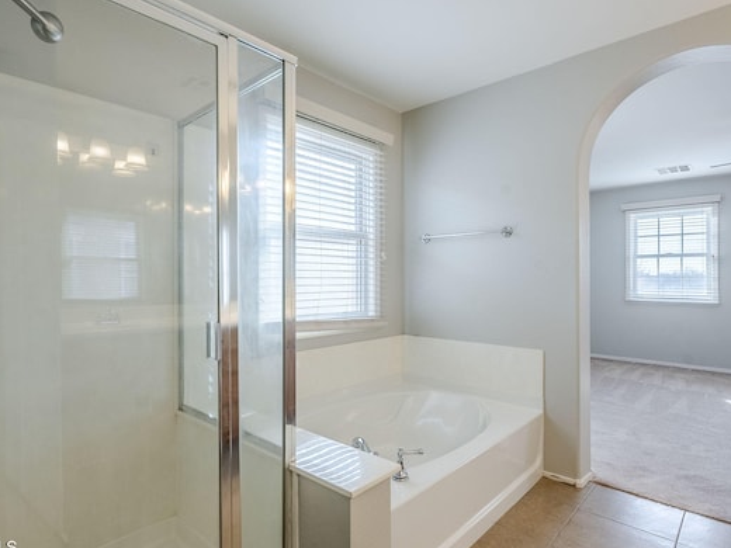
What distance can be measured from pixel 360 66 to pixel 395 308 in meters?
1.61

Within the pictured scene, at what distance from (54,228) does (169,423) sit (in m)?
0.90

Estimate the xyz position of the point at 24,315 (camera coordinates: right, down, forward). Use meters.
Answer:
(-1.25, 0.15, 1.48)

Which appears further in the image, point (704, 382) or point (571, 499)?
point (704, 382)

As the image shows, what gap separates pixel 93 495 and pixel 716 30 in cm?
332

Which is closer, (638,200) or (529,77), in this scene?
(529,77)

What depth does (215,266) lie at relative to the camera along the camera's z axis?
4.65ft

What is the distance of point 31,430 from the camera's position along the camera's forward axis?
148cm

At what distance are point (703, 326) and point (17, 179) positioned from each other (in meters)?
6.56

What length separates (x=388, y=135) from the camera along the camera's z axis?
113 inches

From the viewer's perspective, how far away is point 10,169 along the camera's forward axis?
144 cm

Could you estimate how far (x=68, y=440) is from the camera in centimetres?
155

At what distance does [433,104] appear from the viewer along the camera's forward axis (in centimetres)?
286

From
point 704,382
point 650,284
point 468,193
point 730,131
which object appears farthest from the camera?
point 650,284

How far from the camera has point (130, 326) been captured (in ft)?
5.58

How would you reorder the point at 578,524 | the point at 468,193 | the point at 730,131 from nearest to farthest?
1. the point at 578,524
2. the point at 468,193
3. the point at 730,131

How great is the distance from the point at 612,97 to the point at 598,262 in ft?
14.0

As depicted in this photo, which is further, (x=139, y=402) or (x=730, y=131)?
(x=730, y=131)

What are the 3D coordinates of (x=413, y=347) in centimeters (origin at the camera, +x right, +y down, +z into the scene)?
(35, 54, 297)

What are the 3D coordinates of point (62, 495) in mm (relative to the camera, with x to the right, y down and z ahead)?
(-1147, 838, 1536)

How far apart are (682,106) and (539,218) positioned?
5.48ft

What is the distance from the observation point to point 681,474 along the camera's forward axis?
2.37 m

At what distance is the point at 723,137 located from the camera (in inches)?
142
